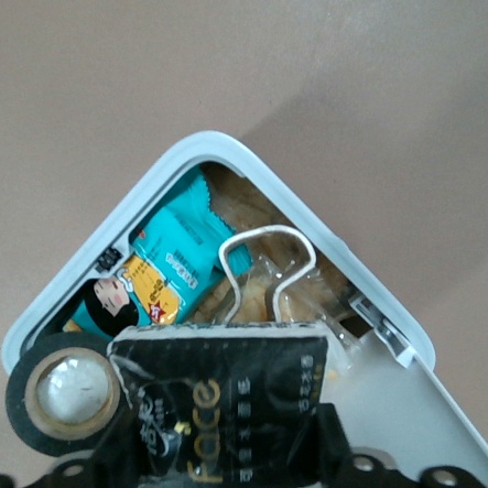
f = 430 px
In the wrist view, the vertical jog that puts the tool tip in line with the black packet at (224, 412) is two centimetres up.
The black packet at (224, 412) lies at roughly thirteen centimetres from the camera.
